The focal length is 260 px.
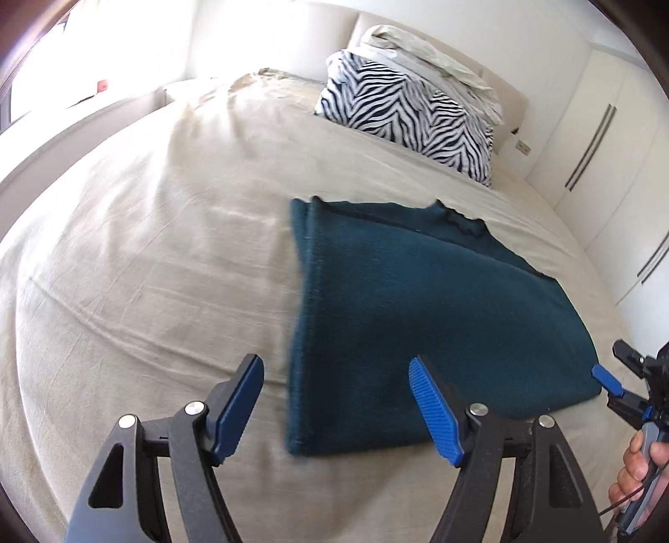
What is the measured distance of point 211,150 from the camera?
32.2 cm

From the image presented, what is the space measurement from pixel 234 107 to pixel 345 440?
72.1 cm

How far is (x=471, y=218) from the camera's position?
1.425 ft

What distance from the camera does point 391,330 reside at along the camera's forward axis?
7.89 inches

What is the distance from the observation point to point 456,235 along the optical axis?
349mm

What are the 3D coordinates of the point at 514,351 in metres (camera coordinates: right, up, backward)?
(0.202, -0.069, -0.232)

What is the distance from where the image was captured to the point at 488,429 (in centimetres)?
6.1

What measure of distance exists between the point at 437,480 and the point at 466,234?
0.343 metres

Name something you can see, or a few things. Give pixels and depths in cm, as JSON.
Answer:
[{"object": "beige bed sheet", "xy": [146, 259], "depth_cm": 17.5}, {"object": "zebra-striped pillow", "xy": [410, 121], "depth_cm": 62.7}, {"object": "dark teal knitted garment", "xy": [418, 318], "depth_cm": 21.8}]

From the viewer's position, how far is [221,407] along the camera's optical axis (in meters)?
0.071

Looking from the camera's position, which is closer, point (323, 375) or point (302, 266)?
point (323, 375)

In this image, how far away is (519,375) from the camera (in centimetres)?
21.1

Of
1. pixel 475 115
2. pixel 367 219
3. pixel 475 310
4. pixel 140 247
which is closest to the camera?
pixel 140 247

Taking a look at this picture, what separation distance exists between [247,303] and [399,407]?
13.4 cm

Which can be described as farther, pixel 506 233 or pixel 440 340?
pixel 506 233

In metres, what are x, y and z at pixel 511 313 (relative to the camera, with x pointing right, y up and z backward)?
(0.226, -0.030, -0.272)

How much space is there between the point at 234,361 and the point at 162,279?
0.090 m

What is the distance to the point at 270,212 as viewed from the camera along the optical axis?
259 mm
